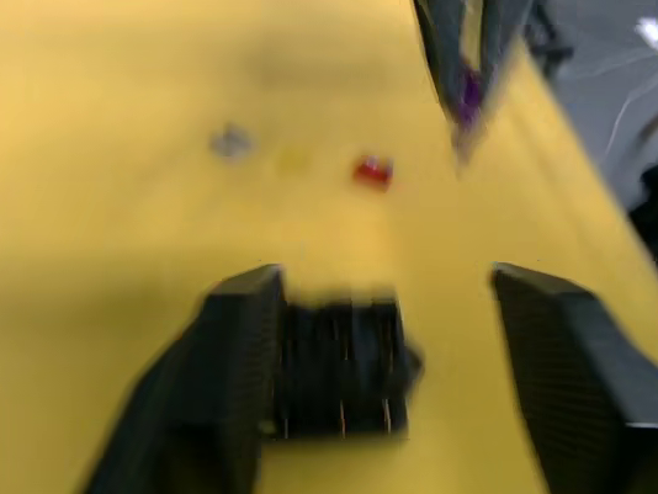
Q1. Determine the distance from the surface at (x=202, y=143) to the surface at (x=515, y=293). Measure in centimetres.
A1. 17.8 centimetres

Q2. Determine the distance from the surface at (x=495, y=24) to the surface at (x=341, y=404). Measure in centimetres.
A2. 10.9 centimetres

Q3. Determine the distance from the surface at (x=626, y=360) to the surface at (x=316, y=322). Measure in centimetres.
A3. 10.9 centimetres

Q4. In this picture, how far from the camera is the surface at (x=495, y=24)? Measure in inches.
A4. 3.6 inches

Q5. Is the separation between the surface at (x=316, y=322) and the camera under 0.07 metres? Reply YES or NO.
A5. NO

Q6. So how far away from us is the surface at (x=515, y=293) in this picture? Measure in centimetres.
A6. 9.0 centimetres

